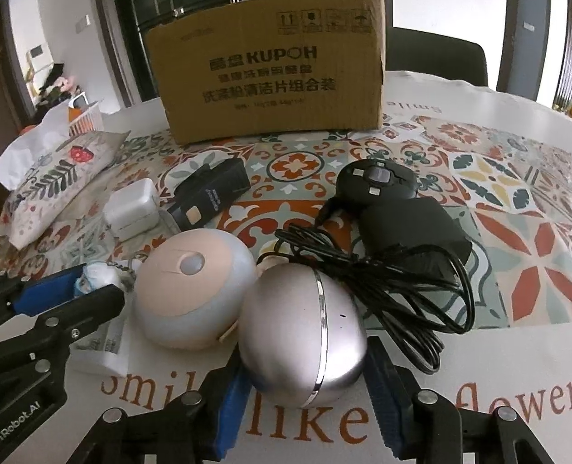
In this image, is pixel (299, 208) over 9.3 cm away from the camera? (yes/no) -> yes
How far from the camera would you say the silver egg at (303, 342) is? Tell me briefly. -> 8.8 cm.
What's the depth to pixel (219, 102)? Answer in a sentence. -> It's 26.7 cm away.
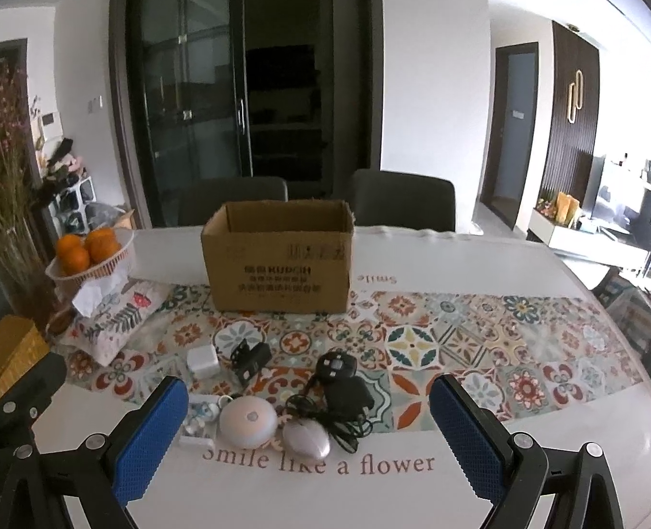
In this image, is the white charger cube at (202, 361) over 20 cm away from the camera? (yes/no) -> yes
How far from the camera would you say the black adapter at (251, 357) is? Tell me briefly. -> 38.6 cm.
What's the depth to the open cardboard box at (277, 266)? Answer in a sentence. -> It's 44.9 cm away.
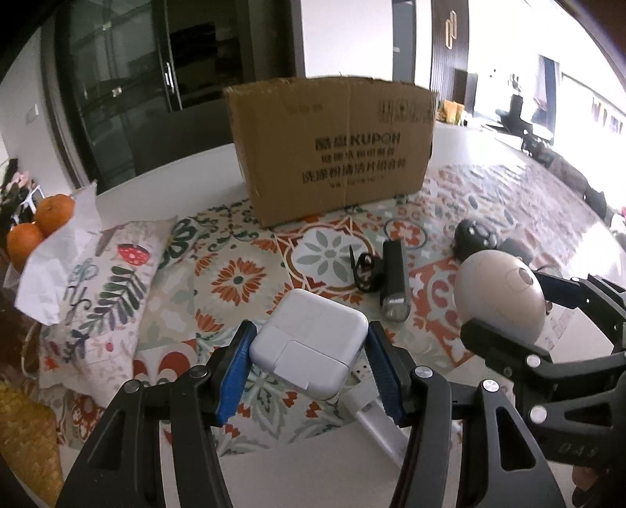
In this image, is pixel (226, 307) over 10 cm away from the camera? (yes/no) -> yes
How far from the camera would you say the night light at (501, 297) is? Tell me briefly. -> 9.6 cm.
What's the depth to the brown cardboard box at (337, 149)? Answer in a sentence. -> It's 22.3 cm away.
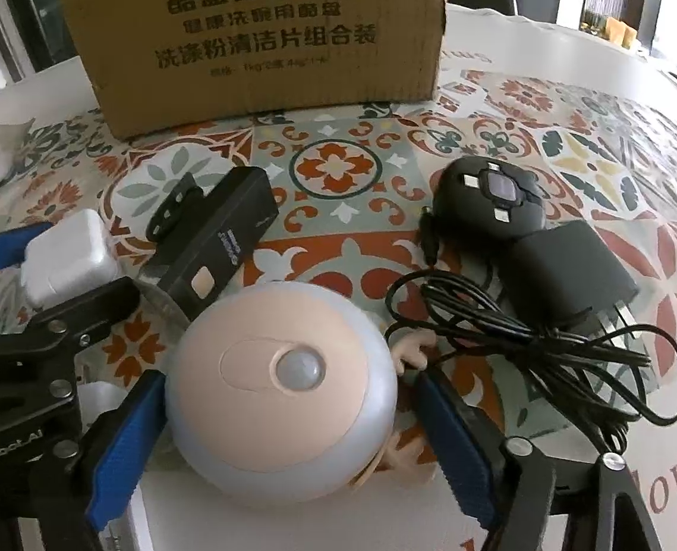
In this image, is the black bike light at (220, 234) over 8 cm away from the camera? (yes/no) -> yes
How far from the camera would you say the round night light at (282, 389) is? Tell me briefly. -> 9.1 cm.
What's the depth to the black mouse-shaped gadget at (493, 199)? Answer in a sentence. -> It's 14.2 cm away.
